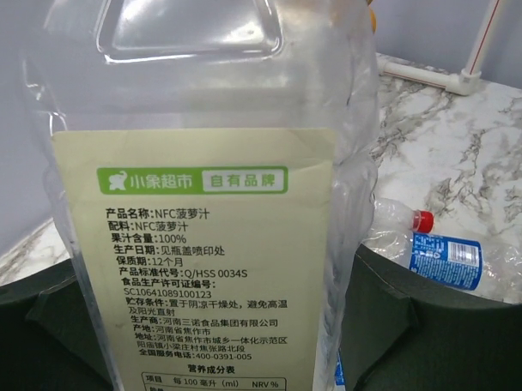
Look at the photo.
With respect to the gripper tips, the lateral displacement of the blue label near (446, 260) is 24.0 cm to the right.
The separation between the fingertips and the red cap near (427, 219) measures 40.5 cm.
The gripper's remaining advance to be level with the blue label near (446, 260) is 10.8 cm.
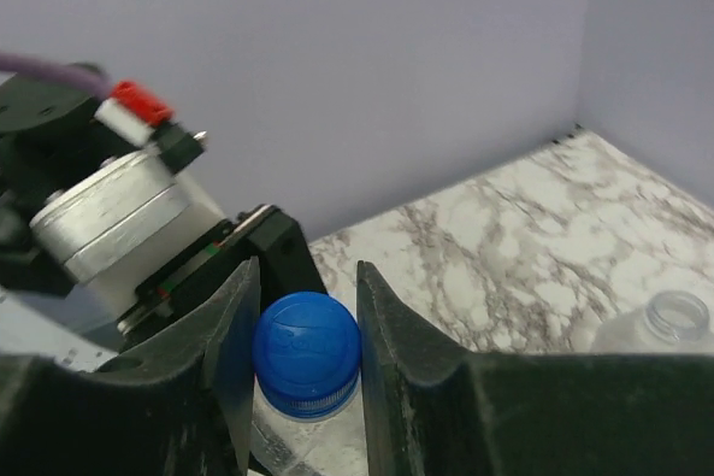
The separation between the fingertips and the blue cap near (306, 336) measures 3.5 cm.
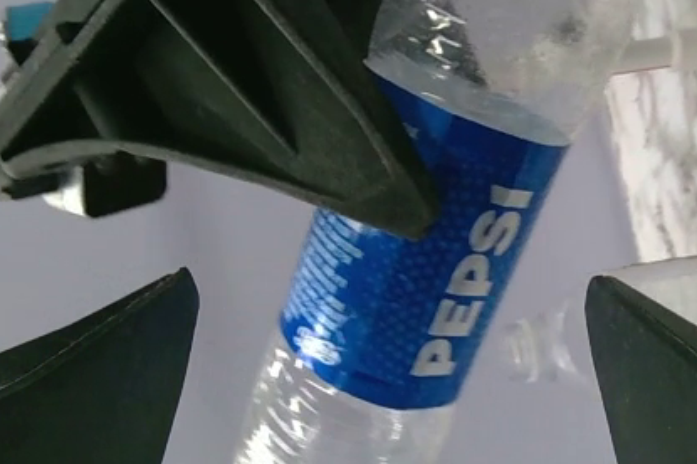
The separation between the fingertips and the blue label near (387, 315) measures 0.9 cm.
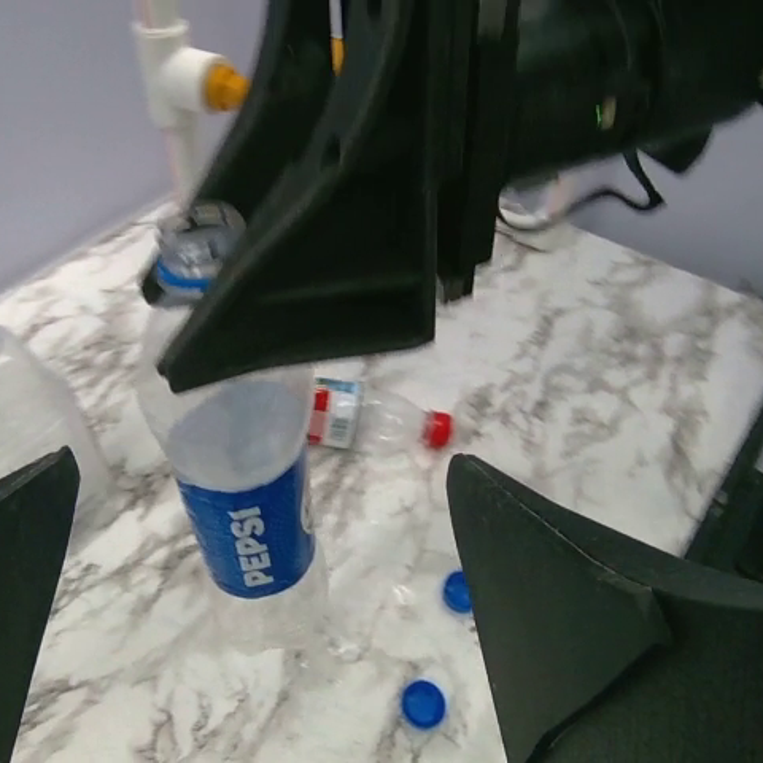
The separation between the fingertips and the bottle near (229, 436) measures 5.8 cm.
